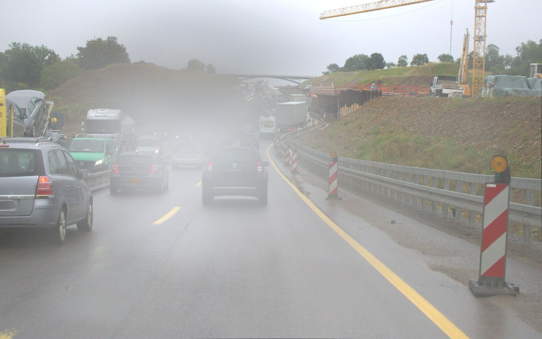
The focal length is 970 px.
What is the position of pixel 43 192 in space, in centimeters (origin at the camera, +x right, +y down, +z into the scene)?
(-329, 38, 1405)

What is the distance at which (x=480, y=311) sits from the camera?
10.4m

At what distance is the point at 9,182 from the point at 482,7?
23.8ft

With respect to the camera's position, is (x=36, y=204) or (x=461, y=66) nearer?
(x=461, y=66)

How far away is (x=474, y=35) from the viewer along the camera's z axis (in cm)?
1040

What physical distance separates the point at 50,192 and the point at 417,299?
617cm

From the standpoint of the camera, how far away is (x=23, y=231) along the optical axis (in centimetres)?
1399

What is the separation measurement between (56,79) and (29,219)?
6.72 ft

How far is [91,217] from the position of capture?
56.7 feet

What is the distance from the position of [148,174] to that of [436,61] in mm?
21160

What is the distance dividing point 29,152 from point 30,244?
4.79 ft

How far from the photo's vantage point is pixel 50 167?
46.3 ft

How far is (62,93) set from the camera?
46.2 ft

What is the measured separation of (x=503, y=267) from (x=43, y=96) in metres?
7.24

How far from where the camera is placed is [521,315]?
1029cm

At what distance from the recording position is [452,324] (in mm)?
8722

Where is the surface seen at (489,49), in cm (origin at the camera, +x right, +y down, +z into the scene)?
(240, -126, 1053)

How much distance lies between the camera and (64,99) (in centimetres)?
1413

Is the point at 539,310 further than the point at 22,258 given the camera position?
No

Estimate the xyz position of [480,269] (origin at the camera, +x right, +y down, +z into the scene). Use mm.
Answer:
(2295, 1117, 10485)
